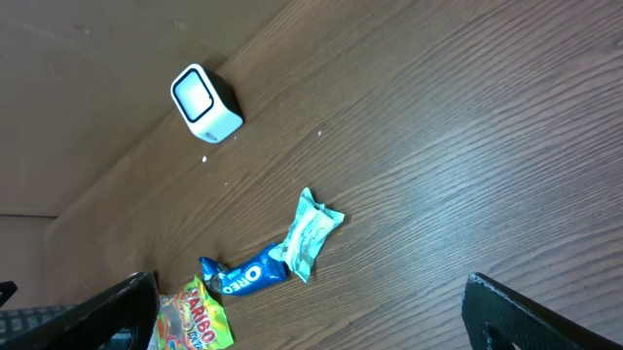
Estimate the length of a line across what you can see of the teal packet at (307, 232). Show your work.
Actual size ≈ 10.5 cm
Edge pixels: (288, 266), (323, 204)
Size in the image = √((323 − 288)² + (266 − 204)²) = 71 px
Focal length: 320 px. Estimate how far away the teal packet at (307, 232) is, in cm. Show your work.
Distance = focal length × actual size ÷ size in the image = 320 × 10.5 ÷ 71 = 47.3 cm
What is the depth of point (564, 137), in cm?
34.4
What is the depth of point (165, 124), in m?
0.737
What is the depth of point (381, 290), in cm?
42.5
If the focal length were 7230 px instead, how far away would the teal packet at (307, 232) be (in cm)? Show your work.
Distance = focal length × actual size ÷ size in the image = 7230 × 10.5 ÷ 71 = 1069.2 cm
